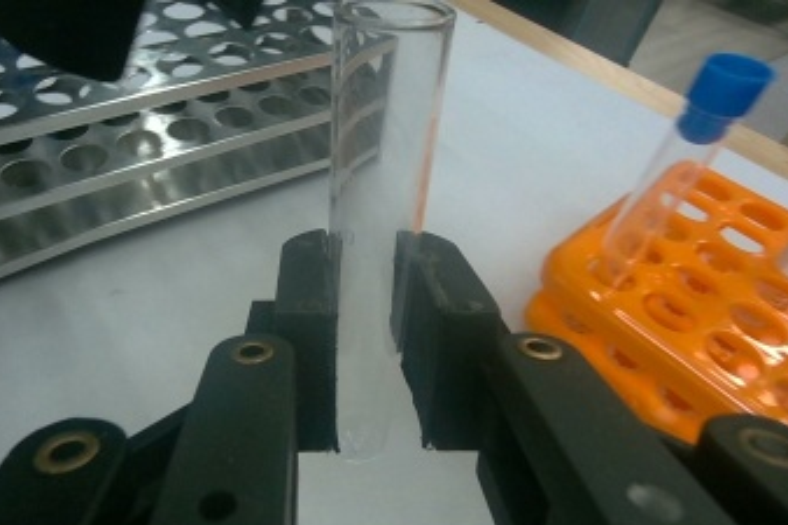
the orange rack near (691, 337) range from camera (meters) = 0.170
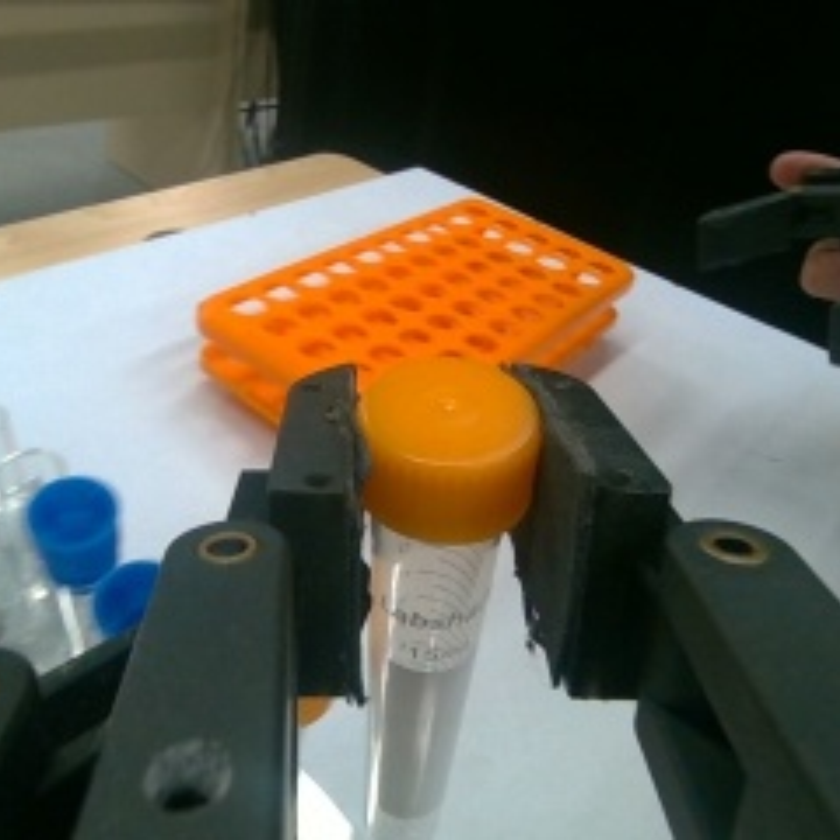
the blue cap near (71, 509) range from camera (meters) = 0.140
